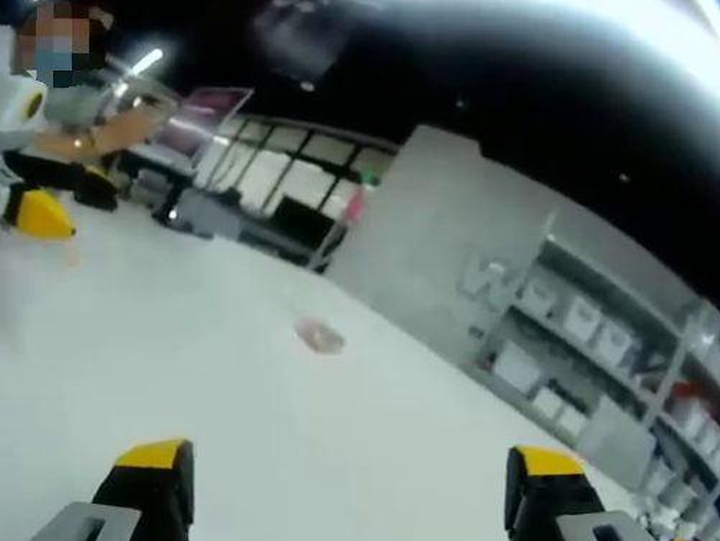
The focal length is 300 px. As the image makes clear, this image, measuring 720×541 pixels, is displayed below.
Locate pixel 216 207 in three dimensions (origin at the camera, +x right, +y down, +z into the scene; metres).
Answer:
(-1.155, -0.537, 2.249)

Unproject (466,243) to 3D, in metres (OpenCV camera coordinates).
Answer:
(1.078, -0.286, 2.954)

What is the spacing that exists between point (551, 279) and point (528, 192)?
1.027m

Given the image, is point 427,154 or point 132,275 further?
point 427,154

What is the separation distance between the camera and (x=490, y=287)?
8.978ft

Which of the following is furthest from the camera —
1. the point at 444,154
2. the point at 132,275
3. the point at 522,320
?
the point at 444,154

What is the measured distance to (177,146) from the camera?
0.692 metres

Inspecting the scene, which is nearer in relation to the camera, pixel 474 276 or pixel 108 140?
pixel 108 140

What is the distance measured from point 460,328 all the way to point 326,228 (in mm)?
1932

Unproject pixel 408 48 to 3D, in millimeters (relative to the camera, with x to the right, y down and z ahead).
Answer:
(566, -2438, 2632)

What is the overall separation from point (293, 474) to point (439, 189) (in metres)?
3.381

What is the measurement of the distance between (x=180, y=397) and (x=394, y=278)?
2.995 m

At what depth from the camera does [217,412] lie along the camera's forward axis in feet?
0.647

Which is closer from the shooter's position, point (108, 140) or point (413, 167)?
point (108, 140)

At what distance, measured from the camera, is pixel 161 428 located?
0.145 meters

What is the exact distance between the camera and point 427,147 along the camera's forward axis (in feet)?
11.375

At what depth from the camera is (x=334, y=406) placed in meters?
0.316

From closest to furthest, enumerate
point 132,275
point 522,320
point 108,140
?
point 132,275
point 108,140
point 522,320

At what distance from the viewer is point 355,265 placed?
131.99 inches

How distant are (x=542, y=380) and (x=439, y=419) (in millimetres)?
2333

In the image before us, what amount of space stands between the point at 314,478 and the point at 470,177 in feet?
11.297

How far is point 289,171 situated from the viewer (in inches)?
175.95

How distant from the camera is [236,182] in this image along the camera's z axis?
478.2cm
